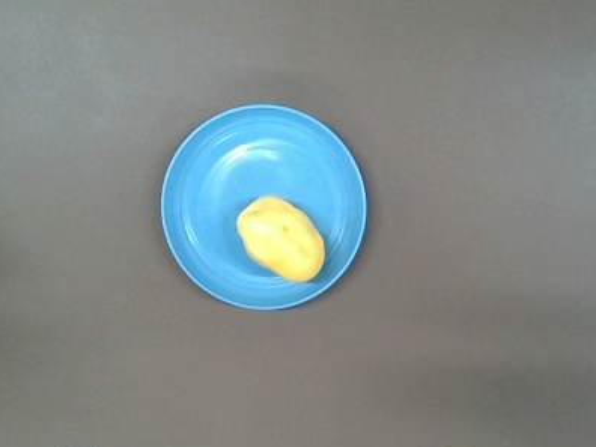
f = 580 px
Q1. Any idea how wide the plate is?
A1. 200 mm

Q2. distance from camera to the plate?
A2. 576 mm

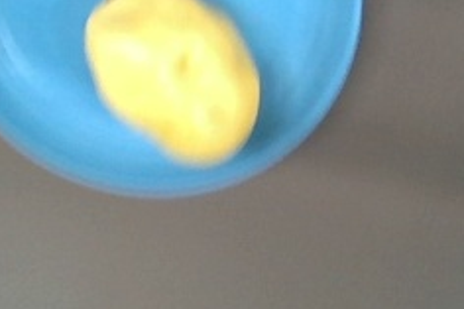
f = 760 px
Q3. Any idea how wide the potato is?
A3. 88 mm

Q4. distance from camera to the potato?
A4. 331 mm

